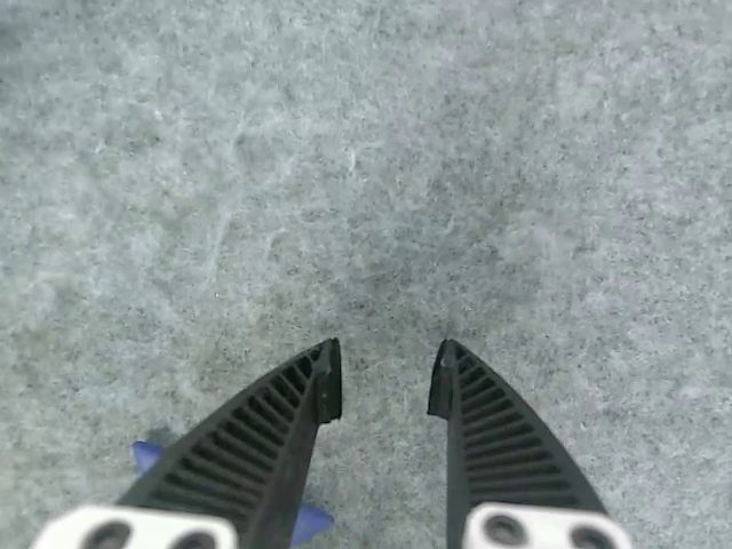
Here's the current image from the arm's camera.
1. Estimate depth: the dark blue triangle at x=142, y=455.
Roughly 6.4 inches
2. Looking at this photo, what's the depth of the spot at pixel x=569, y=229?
Roughly 7.6 inches
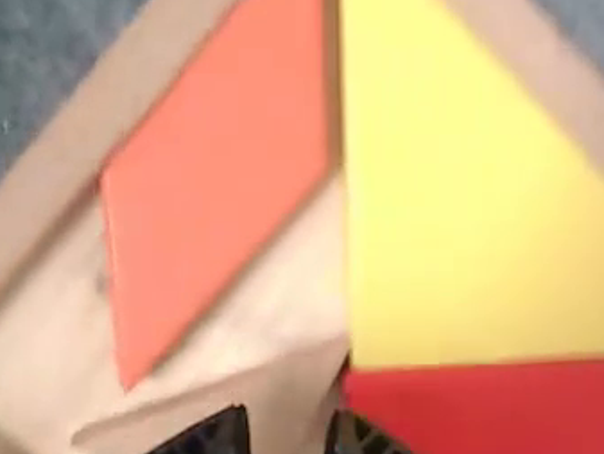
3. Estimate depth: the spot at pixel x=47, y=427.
Roughly 5.3 inches
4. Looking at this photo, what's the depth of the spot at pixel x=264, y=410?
Roughly 5.4 inches
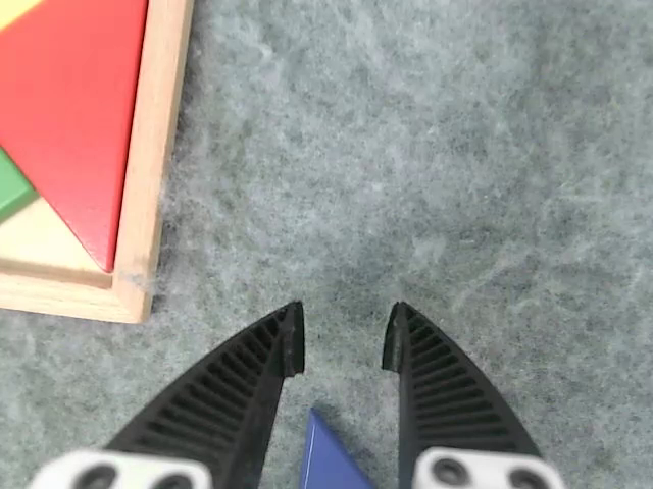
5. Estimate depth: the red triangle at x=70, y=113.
Roughly 5.1 inches
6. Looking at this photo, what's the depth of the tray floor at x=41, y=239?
Roughly 5.5 inches
